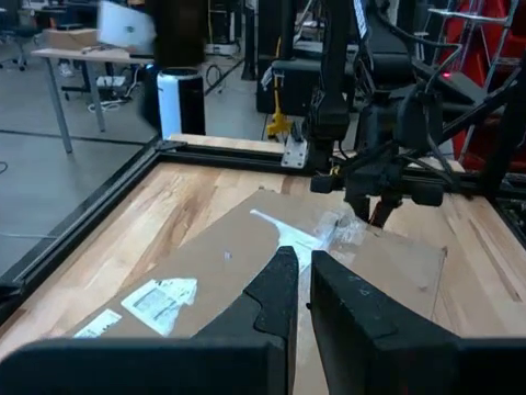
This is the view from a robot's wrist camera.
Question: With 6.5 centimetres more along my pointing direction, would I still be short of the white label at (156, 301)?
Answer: Yes.

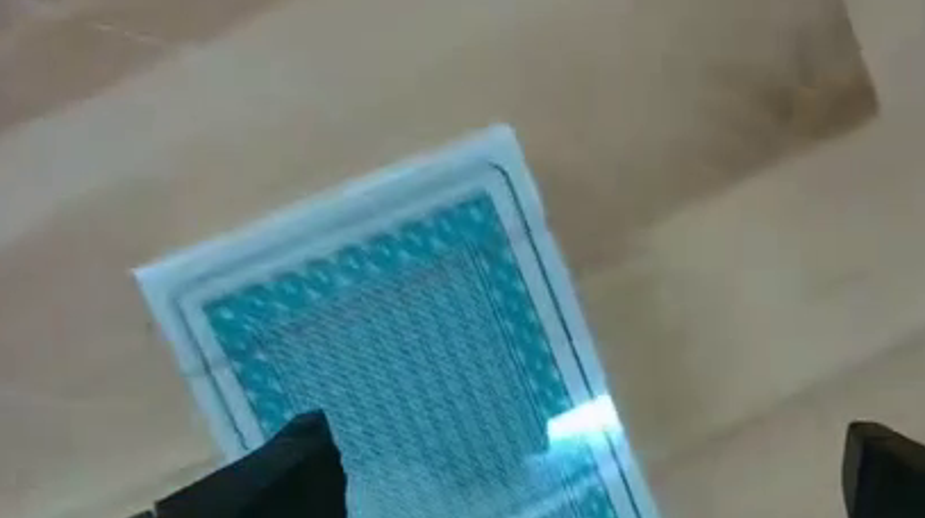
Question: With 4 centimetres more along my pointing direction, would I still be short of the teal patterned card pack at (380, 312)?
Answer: No.

